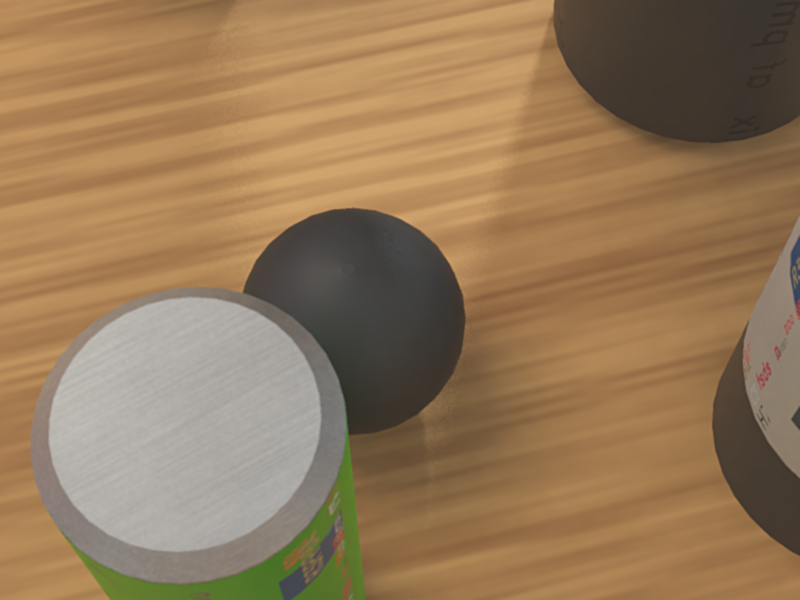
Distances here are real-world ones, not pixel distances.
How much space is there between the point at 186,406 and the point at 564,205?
0.637 feet

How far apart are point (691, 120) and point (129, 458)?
22.2cm

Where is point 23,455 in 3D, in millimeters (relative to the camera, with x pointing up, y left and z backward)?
(-41, 98, -380)

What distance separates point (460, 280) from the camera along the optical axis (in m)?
0.402

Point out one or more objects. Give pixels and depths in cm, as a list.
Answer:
- ball (369, 308): 33.8 cm

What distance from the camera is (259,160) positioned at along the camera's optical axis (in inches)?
16.51

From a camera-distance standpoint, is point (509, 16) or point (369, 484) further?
point (509, 16)

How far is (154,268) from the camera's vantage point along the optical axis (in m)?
0.404

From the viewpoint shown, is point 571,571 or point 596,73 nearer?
point 571,571

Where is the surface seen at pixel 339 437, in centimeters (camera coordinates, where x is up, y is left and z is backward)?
(-2.3, 1.0, -24.3)

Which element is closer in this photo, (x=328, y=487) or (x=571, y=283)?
(x=328, y=487)

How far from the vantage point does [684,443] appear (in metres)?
0.381

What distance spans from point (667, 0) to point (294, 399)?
0.572 feet

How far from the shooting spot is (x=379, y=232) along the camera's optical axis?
34.8 centimetres

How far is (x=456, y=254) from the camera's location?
40.6 cm

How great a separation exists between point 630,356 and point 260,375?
0.559 feet

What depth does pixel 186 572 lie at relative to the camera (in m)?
0.232

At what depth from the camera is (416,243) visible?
1.152 ft
